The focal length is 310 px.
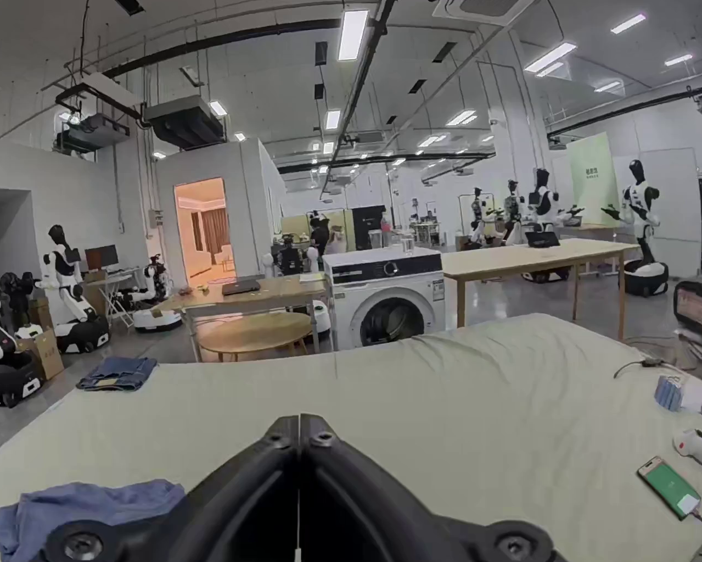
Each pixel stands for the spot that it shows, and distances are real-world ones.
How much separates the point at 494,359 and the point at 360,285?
76.4 centimetres

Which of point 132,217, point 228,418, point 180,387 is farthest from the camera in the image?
point 132,217

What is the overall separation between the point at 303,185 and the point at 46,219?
6.121 m

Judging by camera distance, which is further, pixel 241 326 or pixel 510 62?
pixel 510 62

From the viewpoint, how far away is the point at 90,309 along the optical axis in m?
2.785

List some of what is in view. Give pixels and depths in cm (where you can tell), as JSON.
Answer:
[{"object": "shirt", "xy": [83, 504], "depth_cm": 32.6}, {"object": "phone", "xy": [669, 488]}]

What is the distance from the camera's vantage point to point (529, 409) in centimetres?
65.3

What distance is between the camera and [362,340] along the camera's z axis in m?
1.619

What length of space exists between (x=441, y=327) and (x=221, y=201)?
5.976 metres

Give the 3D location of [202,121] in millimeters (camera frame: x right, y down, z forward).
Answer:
(-2495, -2847, 4582)

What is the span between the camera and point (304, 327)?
1928 mm

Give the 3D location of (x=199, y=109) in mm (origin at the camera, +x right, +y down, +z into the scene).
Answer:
(-2412, -2911, 4266)

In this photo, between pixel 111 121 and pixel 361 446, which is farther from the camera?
pixel 111 121

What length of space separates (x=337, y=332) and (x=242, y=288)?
589 mm

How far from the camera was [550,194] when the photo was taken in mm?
3684

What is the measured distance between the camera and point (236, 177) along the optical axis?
231.24 inches

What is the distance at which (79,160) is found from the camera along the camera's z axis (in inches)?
152.54

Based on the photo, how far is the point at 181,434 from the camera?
0.637 meters
